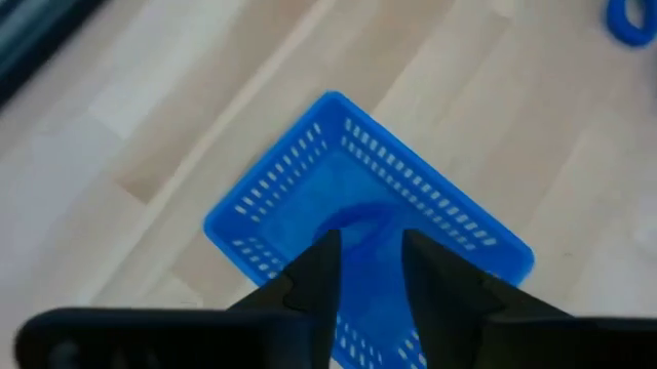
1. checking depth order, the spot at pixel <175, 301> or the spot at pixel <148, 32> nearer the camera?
the spot at pixel <175, 301>
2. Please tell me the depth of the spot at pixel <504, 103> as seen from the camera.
26 cm
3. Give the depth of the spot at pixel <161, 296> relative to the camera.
23 cm
